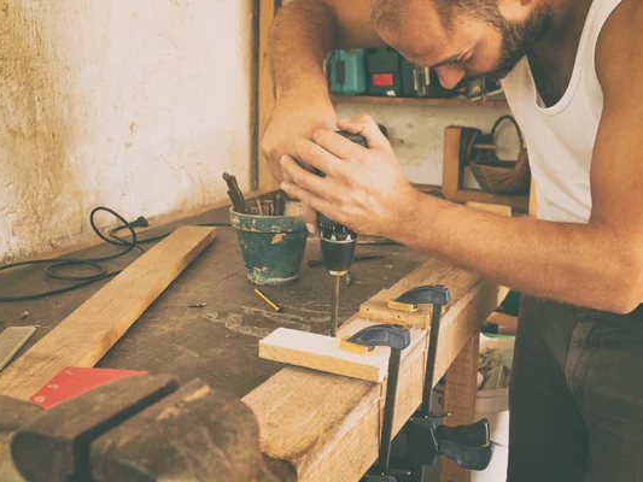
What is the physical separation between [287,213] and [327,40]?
1.66 ft

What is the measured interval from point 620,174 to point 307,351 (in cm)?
49

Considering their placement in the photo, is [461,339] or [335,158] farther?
[461,339]

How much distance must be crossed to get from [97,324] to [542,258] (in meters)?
0.73

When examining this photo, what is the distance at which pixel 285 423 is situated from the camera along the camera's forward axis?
2.38 feet

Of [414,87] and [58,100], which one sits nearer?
[58,100]

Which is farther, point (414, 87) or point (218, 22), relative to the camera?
point (414, 87)

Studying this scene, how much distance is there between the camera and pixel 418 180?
3290mm

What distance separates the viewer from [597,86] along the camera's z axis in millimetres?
980

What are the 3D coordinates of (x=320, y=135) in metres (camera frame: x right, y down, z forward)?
(0.00, -0.16, 0.96)

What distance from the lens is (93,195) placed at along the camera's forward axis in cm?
183

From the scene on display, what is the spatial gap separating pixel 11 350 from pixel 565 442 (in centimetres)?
116

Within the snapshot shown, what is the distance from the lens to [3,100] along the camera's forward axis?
4.96 feet

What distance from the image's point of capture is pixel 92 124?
180 cm

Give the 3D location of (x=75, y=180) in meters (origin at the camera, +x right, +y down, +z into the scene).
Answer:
(-0.68, -0.17, 1.76)

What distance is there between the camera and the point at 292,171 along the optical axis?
3.30 feet

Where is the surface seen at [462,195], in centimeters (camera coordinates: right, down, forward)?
(66, -21, 292)

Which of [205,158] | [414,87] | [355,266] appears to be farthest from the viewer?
[414,87]

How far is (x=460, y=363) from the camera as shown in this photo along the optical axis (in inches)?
63.0

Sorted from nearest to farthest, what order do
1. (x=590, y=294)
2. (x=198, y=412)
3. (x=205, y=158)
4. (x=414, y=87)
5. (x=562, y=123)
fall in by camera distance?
1. (x=198, y=412)
2. (x=590, y=294)
3. (x=562, y=123)
4. (x=205, y=158)
5. (x=414, y=87)

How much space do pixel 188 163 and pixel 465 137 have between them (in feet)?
4.34

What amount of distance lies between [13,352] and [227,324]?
14.1 inches

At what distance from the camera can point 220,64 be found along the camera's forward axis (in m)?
2.40
